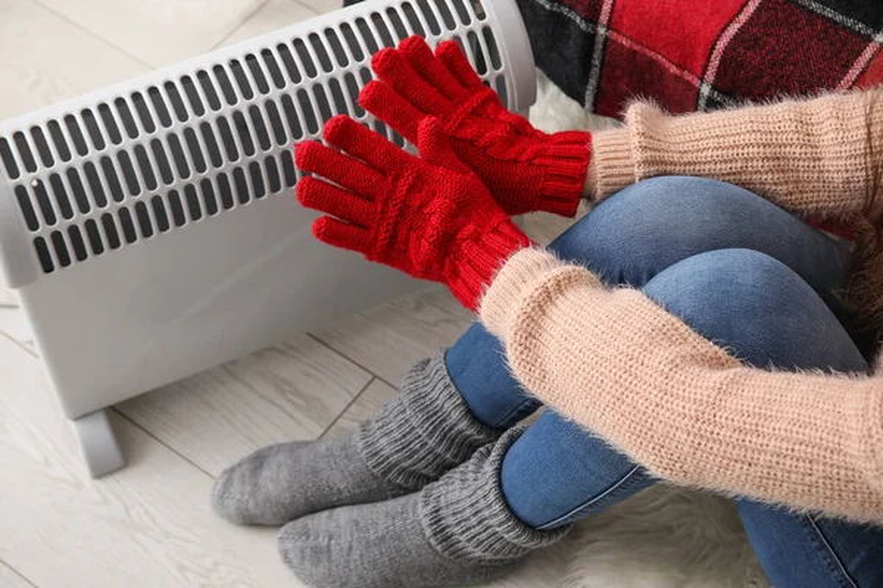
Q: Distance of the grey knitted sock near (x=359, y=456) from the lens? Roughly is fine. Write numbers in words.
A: One hundred fifty-eight centimetres.
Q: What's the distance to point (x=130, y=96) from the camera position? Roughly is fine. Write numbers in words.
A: One hundred thirty-nine centimetres.
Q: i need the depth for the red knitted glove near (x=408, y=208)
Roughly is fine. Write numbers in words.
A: One hundred thirty-two centimetres.
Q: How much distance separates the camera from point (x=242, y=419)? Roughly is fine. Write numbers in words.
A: One hundred seventy-two centimetres.
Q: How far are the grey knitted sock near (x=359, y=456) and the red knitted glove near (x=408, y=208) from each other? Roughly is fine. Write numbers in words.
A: Thirty-six centimetres.
